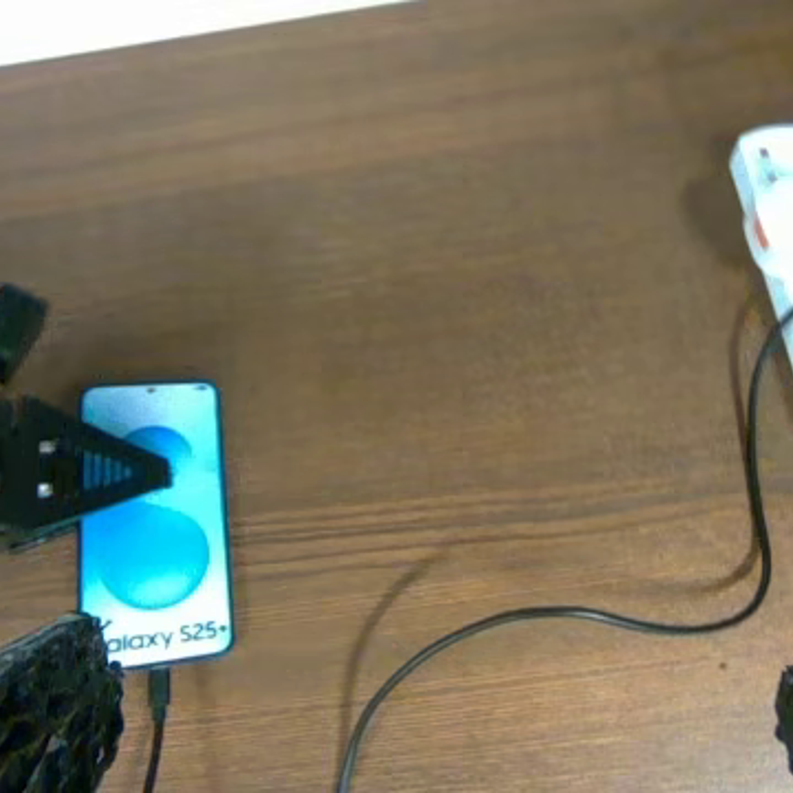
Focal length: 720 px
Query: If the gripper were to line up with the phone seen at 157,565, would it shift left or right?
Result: Looks like left.
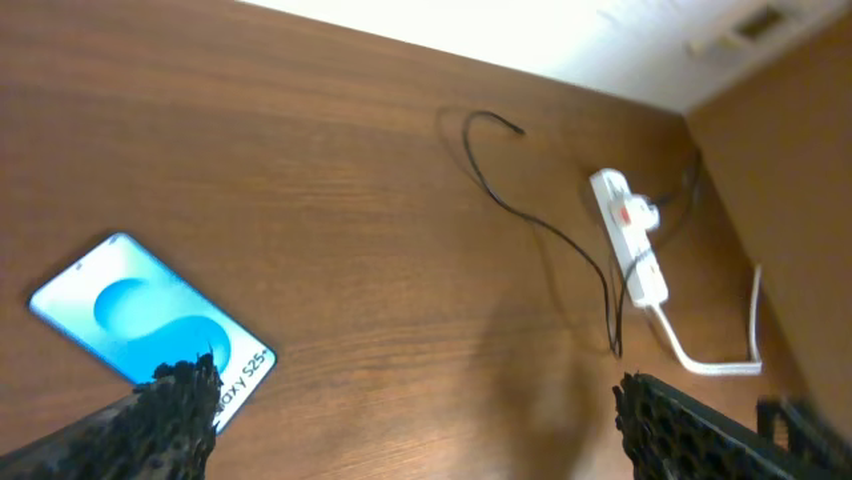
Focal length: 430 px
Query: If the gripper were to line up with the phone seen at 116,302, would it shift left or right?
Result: Looks like left.
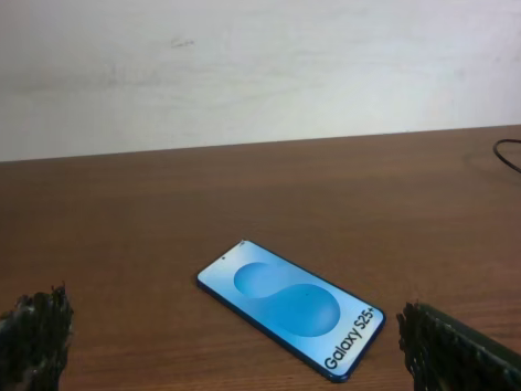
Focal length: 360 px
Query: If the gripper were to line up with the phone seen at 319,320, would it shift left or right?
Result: Looks like right.
